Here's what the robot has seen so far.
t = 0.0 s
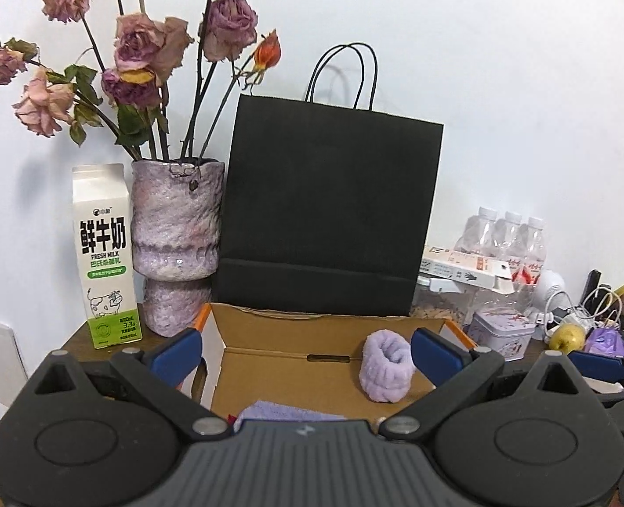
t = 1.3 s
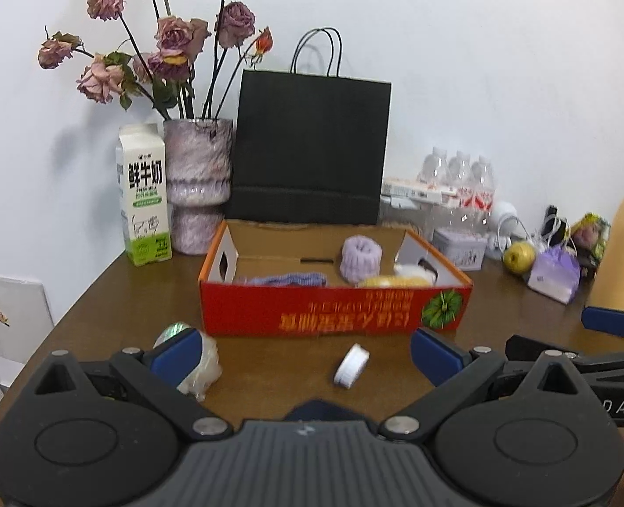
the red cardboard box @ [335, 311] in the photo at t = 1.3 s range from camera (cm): 36
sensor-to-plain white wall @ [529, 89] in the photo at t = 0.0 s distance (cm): 45
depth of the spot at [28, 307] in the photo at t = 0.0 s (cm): 51
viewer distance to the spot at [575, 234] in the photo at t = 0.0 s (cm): 55
